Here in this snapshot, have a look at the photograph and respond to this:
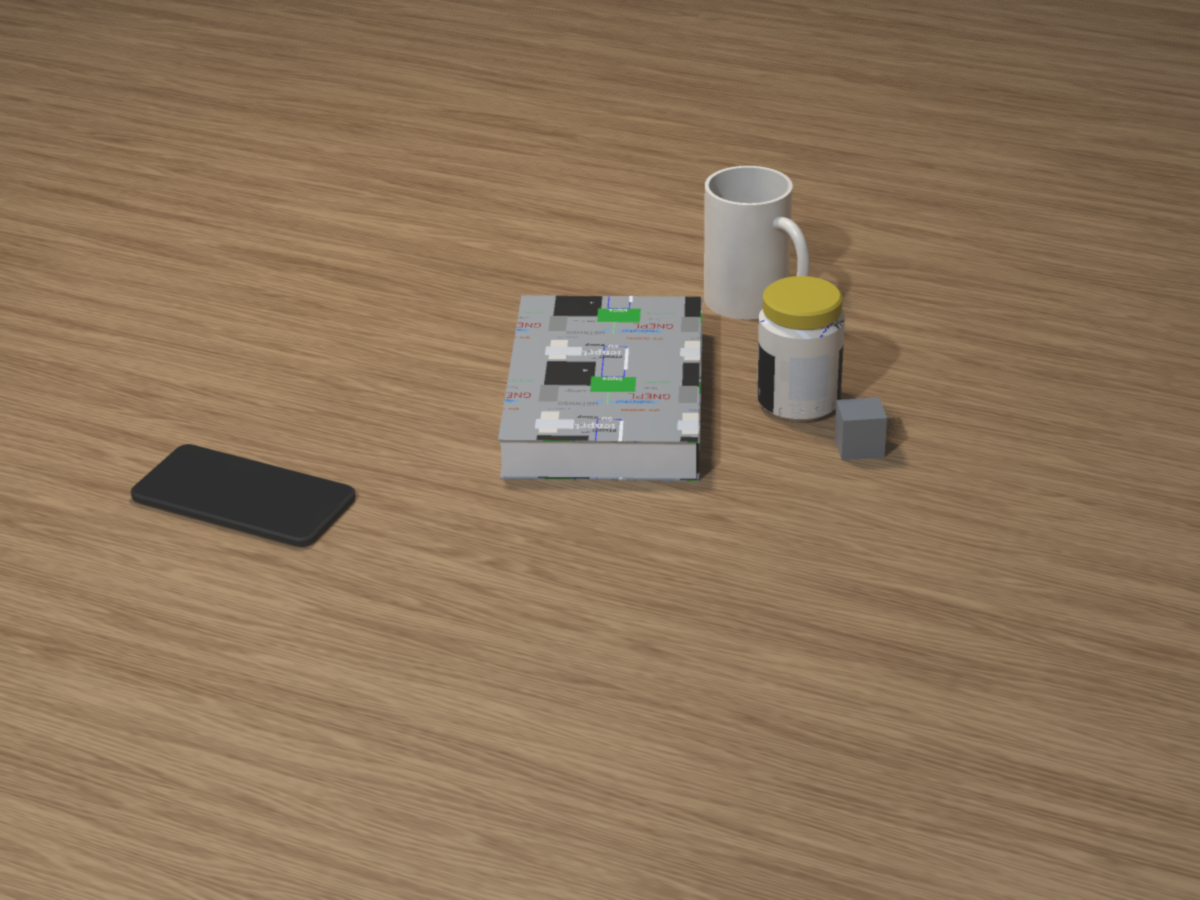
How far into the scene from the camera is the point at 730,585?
1.457 m

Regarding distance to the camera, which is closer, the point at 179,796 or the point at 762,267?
the point at 179,796

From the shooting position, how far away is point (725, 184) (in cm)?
175.9

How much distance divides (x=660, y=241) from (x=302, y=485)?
0.467 metres

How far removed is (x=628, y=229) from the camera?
6.212 ft

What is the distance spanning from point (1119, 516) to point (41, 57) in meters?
1.281

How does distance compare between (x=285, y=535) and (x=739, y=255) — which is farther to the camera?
(x=739, y=255)

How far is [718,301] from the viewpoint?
5.772 feet

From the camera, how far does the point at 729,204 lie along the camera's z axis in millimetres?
1704

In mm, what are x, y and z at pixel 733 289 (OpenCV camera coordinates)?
(109, -131, 1745)

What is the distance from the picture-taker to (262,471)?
1569 mm

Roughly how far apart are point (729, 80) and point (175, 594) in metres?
0.940

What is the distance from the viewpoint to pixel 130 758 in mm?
1322

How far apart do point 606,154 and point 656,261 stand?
0.217 meters

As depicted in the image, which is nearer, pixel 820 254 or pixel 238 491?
pixel 238 491

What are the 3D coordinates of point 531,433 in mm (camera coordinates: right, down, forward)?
(-50, -12, 1557)

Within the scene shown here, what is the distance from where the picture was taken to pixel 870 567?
1471mm
